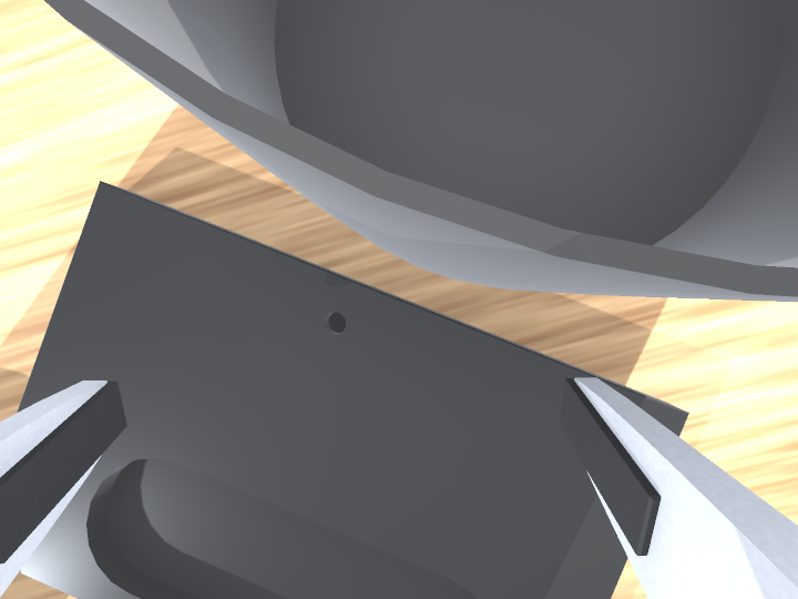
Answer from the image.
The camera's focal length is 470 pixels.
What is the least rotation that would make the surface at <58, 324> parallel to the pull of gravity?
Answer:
90 degrees
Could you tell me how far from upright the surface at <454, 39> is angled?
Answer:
90 degrees
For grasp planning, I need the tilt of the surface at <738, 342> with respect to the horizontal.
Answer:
0 degrees
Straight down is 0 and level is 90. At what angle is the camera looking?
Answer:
4 degrees
